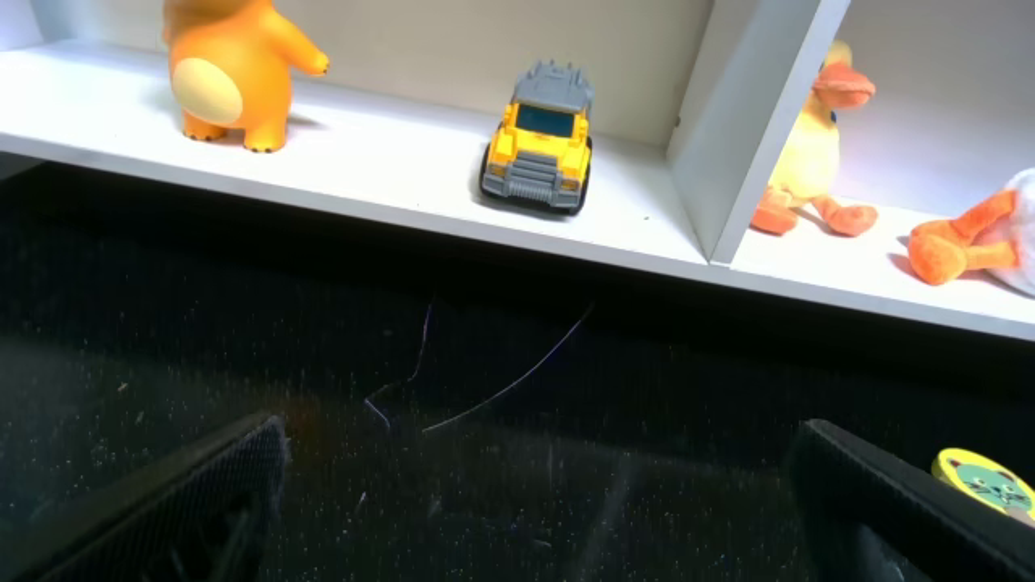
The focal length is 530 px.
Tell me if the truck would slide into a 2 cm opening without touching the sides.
No.
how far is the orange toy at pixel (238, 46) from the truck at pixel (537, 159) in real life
17.9 cm.
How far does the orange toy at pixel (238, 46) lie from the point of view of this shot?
29.1 cm.
